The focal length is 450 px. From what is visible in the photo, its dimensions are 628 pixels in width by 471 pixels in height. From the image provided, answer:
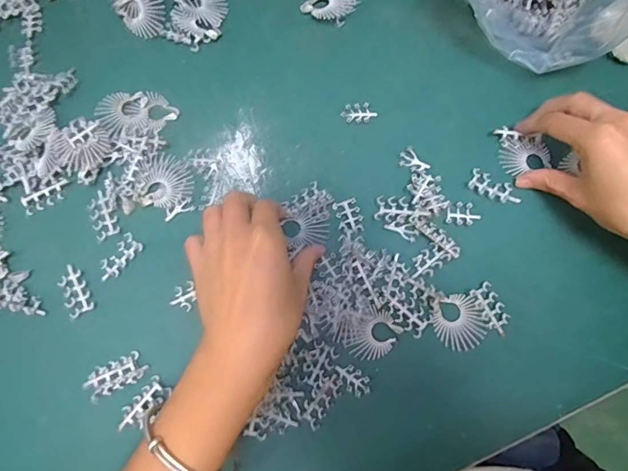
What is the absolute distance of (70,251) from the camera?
0.352 metres

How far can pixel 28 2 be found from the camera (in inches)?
15.69

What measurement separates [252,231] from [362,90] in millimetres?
177

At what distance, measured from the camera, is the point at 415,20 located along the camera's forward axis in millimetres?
407

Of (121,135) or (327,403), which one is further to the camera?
(121,135)

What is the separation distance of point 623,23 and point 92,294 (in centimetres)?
49.4

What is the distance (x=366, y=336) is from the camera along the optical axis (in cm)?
33.4

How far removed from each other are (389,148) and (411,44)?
4.10 inches

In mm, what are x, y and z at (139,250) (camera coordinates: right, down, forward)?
(-136, 11, 352)

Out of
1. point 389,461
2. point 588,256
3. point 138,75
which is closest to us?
point 389,461

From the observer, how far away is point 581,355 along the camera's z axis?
1.091ft

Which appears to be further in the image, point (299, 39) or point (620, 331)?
point (299, 39)

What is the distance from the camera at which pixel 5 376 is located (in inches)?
12.96

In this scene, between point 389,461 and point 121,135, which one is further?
point 121,135

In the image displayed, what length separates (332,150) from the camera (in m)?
0.372

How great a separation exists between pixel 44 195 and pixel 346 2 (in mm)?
303

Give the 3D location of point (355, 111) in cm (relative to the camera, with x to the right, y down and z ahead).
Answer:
(3.5, -10.4, 37.9)

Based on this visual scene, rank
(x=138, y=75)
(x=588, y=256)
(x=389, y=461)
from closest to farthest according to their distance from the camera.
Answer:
(x=389, y=461), (x=588, y=256), (x=138, y=75)

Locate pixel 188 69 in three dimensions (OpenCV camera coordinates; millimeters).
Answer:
(-109, -143, 392)

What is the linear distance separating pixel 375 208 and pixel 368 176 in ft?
0.094

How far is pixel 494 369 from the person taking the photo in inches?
13.02

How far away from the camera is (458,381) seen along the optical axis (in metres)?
0.329

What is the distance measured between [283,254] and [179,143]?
156 mm
